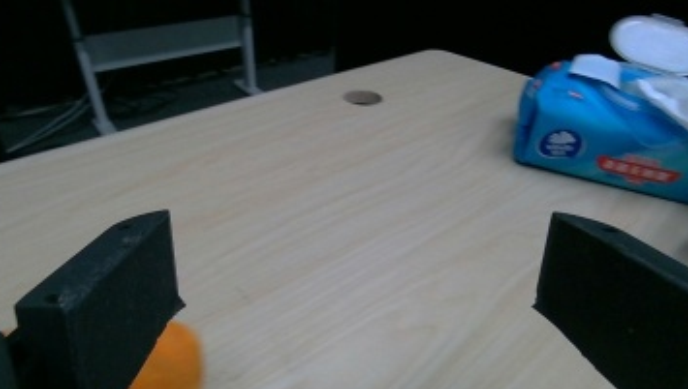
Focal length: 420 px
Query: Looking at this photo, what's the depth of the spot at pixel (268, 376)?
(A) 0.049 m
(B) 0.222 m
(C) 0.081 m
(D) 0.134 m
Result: B
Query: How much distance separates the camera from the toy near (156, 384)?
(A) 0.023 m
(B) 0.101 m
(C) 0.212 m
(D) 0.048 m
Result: C
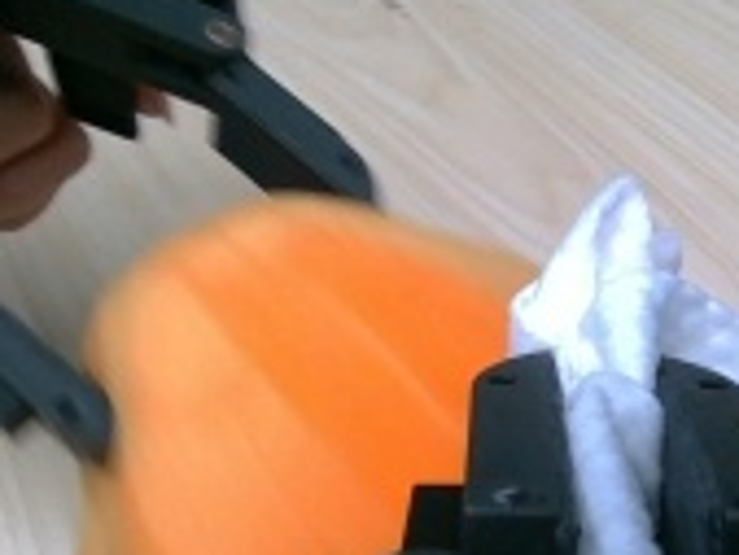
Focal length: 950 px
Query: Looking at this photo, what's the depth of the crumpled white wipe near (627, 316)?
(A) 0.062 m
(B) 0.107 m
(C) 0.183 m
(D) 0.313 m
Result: B
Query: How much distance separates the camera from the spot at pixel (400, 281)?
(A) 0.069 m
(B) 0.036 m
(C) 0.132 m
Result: C
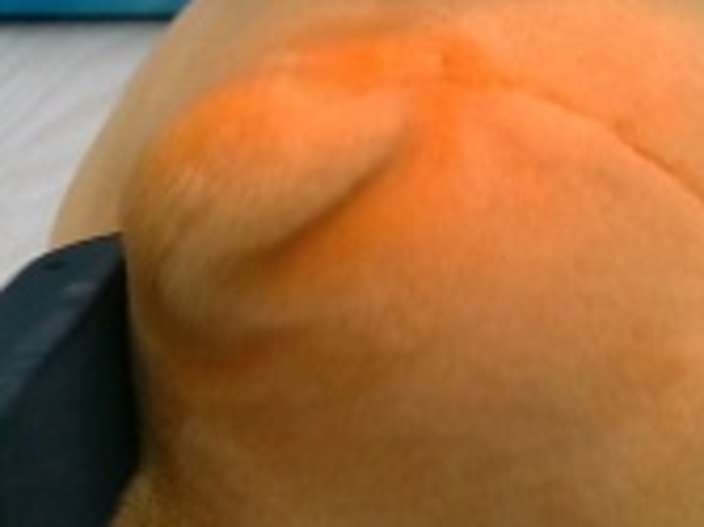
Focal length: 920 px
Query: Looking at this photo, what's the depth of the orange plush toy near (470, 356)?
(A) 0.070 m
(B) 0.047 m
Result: A
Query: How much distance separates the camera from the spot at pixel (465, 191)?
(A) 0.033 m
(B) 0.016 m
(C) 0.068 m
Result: C
